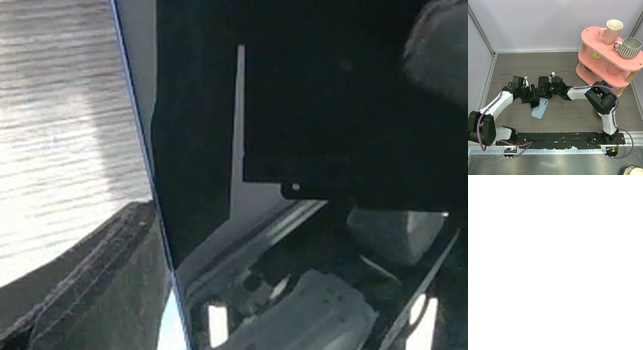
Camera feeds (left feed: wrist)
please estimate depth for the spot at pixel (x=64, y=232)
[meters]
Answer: 0.202 meters
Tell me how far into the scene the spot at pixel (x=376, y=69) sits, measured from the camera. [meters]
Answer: 0.121 meters
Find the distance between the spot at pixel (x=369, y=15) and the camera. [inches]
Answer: 4.6 inches
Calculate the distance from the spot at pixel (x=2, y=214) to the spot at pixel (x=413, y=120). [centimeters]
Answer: 11.6 centimeters
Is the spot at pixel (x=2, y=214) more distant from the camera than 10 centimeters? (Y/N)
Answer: Y
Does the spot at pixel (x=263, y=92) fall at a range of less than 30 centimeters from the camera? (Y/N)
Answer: Y
